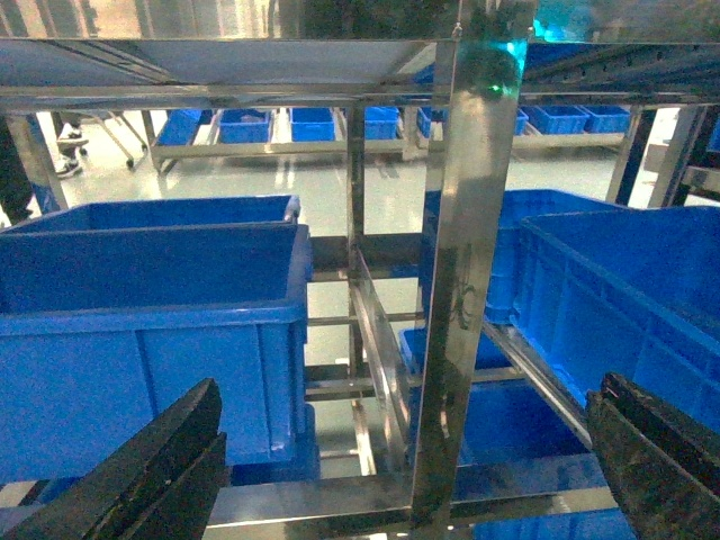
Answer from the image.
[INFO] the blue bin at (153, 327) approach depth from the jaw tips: 22.1 centimeters
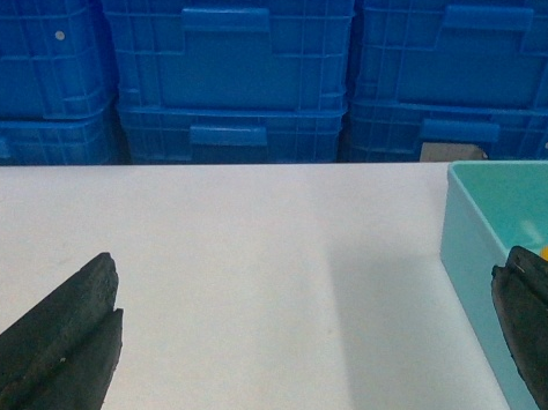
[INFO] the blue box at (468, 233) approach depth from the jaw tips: 21.9 centimeters
